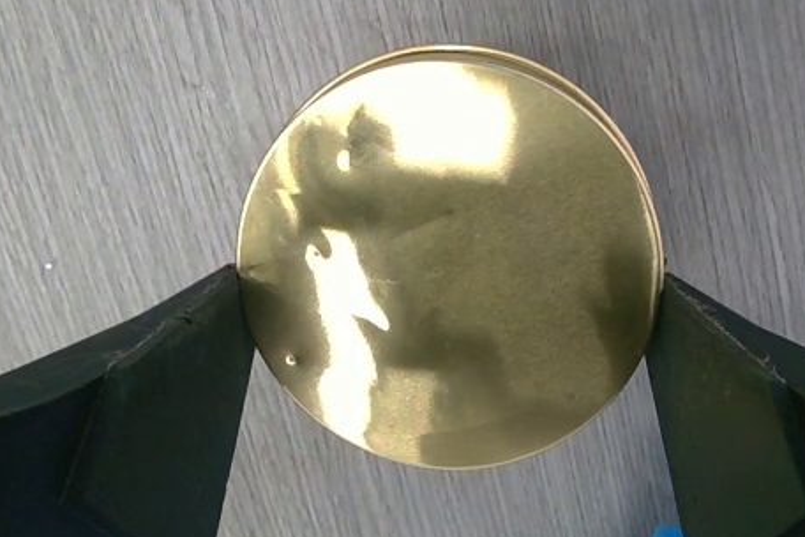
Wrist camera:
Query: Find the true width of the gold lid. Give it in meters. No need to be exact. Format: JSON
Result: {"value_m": 0.08}
